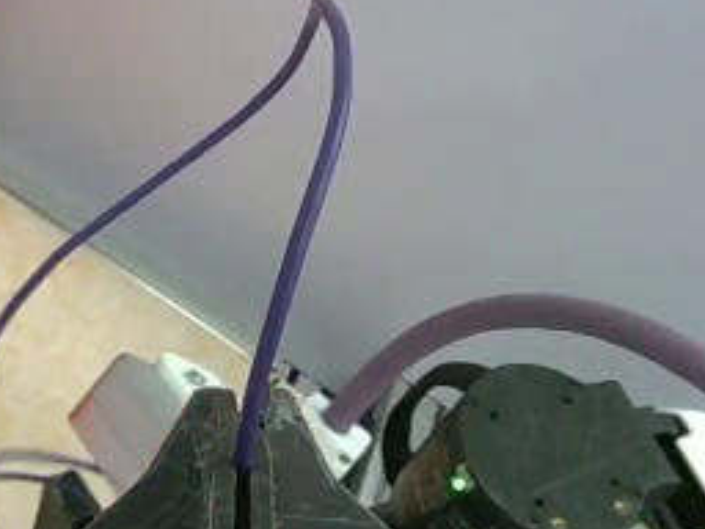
[INFO] sensor-to-spot at <469, 37> distance (mm): 704
[INFO] the spot at <348, 502> or the spot at <122, 290> farther away: spot at <122, 290>
[INFO] the spot at <444, 282> depth estimate (mm): 821
[INFO] the spot at <81, 425> / the spot at <643, 450> distance (mm): 160
[INFO] the spot at <183, 37> z-depth (mm): 751
[INFO] depth order the spot at <81, 425> vs the spot at <643, 450> - farther: spot at <643, 450>
[INFO] direct distance the spot at <469, 37>–the spot at <122, 290> (mm): 310
